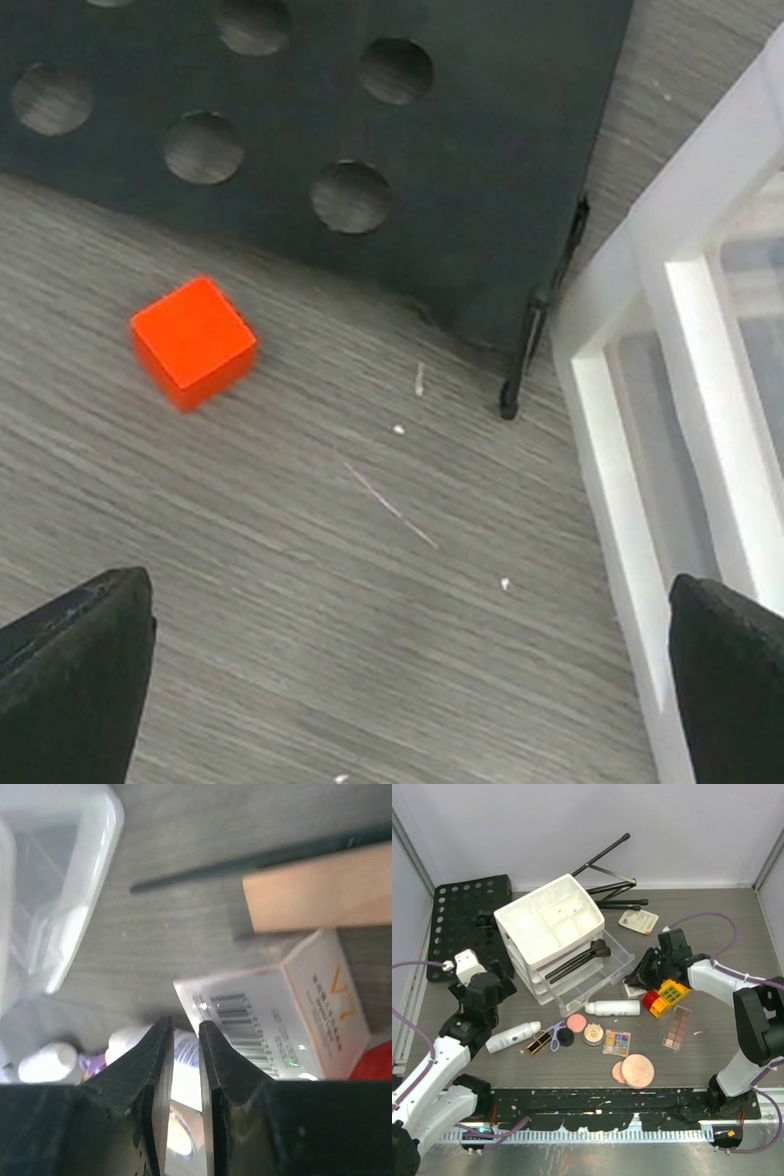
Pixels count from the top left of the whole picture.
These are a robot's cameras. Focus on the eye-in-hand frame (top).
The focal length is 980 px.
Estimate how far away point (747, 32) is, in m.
0.358
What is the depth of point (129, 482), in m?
0.272
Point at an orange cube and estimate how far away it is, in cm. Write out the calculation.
Position in the image: (193, 339)
Opposite edges: (149, 372), (237, 312)
Apparent size = sqrt((237 - 149)**2 + (372 - 312)**2) = 107 px
Actual size ~ 2.9 cm
Distance = focal length * actual size / apparent size = 980 * 2.9 / 107 = 26.6 cm
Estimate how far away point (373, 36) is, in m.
0.314
